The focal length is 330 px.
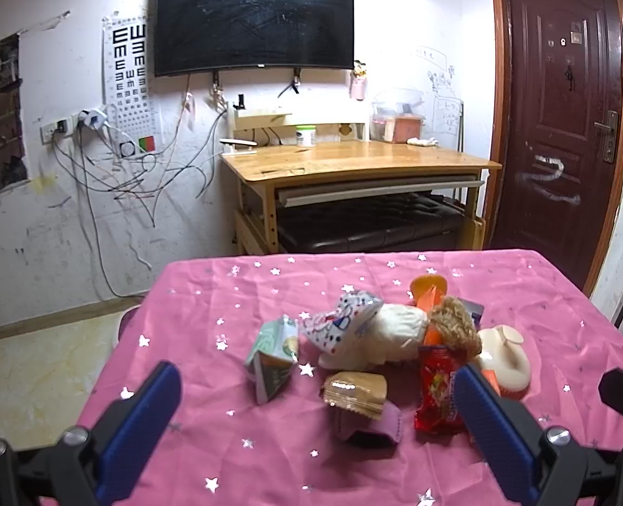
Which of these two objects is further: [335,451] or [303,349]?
[303,349]

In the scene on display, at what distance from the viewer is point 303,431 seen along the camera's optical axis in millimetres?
210

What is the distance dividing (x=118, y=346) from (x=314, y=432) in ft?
0.713

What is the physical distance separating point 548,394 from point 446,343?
0.125m

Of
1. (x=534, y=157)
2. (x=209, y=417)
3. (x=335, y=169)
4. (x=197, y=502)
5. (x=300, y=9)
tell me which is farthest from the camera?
(x=534, y=157)

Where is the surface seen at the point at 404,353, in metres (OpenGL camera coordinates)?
(0.069, -0.073, -0.232)

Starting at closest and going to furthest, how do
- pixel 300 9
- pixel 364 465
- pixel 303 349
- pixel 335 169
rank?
pixel 364 465 < pixel 303 349 < pixel 335 169 < pixel 300 9

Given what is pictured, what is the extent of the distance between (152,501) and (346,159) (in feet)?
3.935

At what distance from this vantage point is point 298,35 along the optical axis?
1.346 meters

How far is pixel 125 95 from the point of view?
3.990 ft

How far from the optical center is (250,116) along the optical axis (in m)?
1.437

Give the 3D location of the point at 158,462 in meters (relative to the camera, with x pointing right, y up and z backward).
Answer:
(-0.107, -0.142, -0.179)

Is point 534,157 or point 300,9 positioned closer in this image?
point 300,9

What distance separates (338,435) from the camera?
197 millimetres

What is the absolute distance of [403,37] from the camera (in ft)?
5.225

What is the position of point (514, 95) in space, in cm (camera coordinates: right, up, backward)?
(123.1, 99.6, -159.6)

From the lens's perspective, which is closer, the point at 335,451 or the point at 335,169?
the point at 335,451

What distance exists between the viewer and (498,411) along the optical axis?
7.6 centimetres

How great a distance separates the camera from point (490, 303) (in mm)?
348

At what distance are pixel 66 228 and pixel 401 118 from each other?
1804 mm

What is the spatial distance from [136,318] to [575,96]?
203.9 centimetres

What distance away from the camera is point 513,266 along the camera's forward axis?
42.5 centimetres

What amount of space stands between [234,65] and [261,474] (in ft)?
5.055
